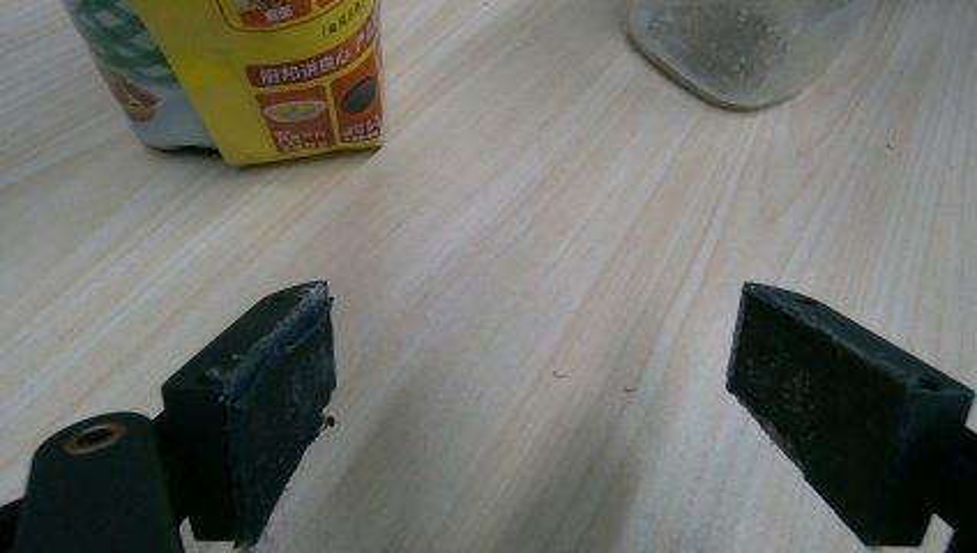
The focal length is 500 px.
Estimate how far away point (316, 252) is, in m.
0.143
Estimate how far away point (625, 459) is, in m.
0.120
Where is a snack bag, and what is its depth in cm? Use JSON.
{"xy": [273, 58], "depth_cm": 11.4}
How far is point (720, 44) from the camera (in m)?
0.210
